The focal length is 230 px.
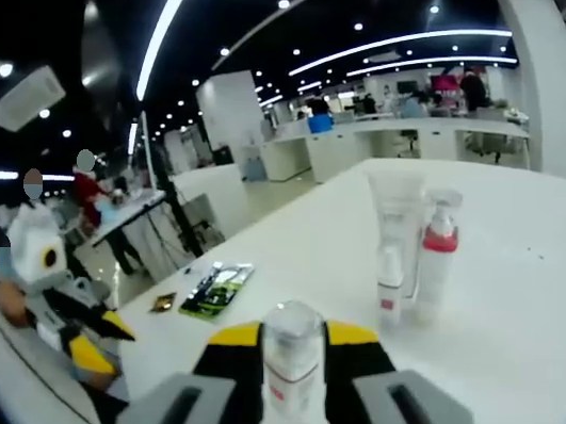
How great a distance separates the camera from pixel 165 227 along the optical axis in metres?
1.620

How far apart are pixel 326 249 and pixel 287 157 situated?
343.7 centimetres

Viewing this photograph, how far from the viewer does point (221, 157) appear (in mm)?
4496

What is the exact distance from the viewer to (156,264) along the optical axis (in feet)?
5.288

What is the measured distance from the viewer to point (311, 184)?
10.650 ft

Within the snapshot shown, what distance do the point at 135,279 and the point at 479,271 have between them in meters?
2.621

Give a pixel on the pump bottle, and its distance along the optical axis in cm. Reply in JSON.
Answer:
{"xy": [435, 255], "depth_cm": 17.2}

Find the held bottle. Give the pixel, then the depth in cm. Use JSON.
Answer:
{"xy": [291, 367], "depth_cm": 10.0}

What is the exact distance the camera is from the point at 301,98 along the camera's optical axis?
5.248 m

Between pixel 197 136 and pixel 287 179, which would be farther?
pixel 197 136

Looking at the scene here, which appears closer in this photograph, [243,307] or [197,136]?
[243,307]

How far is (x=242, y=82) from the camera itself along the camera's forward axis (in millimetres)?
4231

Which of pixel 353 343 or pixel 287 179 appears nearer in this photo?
pixel 353 343

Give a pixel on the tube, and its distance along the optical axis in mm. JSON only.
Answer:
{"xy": [391, 250], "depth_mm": 200}

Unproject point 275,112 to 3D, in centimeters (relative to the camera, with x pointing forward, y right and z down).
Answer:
(510.0, -20.4, -244.6)

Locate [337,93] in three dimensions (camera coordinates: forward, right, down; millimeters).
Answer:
(5179, 1384, -3158)

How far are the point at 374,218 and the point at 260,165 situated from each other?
380.3 cm

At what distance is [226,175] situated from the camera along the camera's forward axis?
202.7 centimetres

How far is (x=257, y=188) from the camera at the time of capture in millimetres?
3935

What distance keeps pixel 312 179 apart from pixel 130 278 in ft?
9.559
